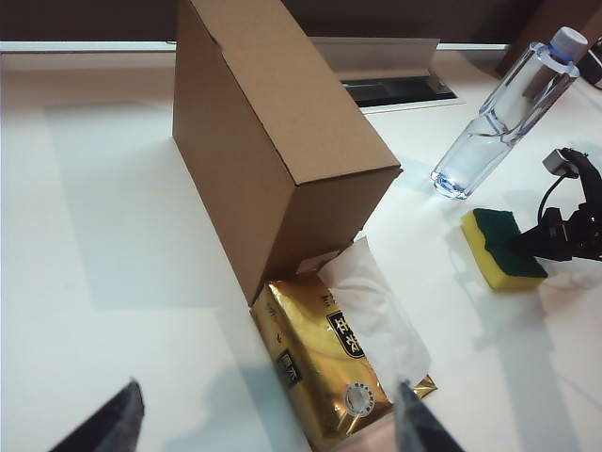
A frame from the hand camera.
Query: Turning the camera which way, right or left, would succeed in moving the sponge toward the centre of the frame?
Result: right
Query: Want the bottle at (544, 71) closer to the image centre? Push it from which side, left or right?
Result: right
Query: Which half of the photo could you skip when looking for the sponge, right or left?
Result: left
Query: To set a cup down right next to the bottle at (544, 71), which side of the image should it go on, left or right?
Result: right
